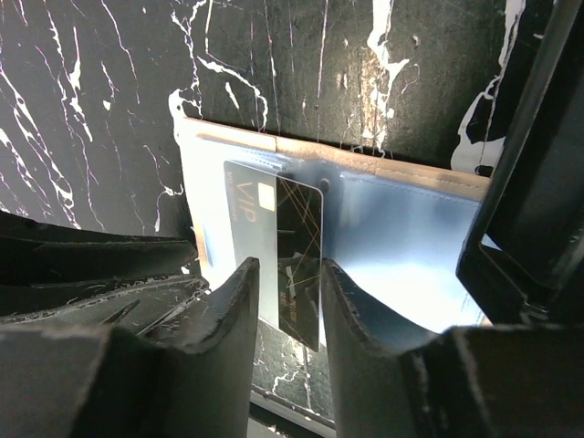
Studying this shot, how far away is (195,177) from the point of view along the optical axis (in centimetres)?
18.5

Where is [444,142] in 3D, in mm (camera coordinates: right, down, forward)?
(49, -26, 116)

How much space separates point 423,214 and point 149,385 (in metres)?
0.11

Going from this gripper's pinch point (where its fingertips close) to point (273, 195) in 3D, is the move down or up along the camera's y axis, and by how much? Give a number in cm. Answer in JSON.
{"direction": "up", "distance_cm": 3.1}

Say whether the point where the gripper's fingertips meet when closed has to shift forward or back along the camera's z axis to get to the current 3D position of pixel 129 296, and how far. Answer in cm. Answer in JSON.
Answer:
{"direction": "forward", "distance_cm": 1.9}

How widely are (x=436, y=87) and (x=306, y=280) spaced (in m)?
0.10

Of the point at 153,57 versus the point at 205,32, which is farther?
the point at 153,57

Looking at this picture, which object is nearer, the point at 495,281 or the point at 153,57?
the point at 495,281

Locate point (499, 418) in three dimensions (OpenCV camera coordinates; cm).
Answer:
(1.7, 1.6, 3.0)

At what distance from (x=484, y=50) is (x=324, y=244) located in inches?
3.62

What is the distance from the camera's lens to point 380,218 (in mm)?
137

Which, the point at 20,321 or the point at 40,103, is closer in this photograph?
the point at 20,321

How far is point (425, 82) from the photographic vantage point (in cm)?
11.1

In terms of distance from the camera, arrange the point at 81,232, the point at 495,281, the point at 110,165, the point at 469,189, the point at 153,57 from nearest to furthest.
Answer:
1. the point at 495,281
2. the point at 469,189
3. the point at 153,57
4. the point at 81,232
5. the point at 110,165

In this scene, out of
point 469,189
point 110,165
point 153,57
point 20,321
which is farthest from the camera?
point 110,165

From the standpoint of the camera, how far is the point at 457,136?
0.11 metres

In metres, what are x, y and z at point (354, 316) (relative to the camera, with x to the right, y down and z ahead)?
(0.014, 0.023, 0.086)

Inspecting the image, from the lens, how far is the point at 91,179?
0.24 m

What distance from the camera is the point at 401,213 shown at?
0.429 ft

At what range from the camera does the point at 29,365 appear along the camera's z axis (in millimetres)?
32

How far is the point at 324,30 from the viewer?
0.390 ft

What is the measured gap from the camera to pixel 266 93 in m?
0.14

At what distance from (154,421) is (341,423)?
5.6 cm

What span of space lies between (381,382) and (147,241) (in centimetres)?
17.0

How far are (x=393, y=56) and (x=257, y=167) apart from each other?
71 millimetres

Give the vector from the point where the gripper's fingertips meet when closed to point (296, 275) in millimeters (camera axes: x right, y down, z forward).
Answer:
(2, 5, 19)

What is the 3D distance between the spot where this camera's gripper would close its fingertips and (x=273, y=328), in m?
0.08
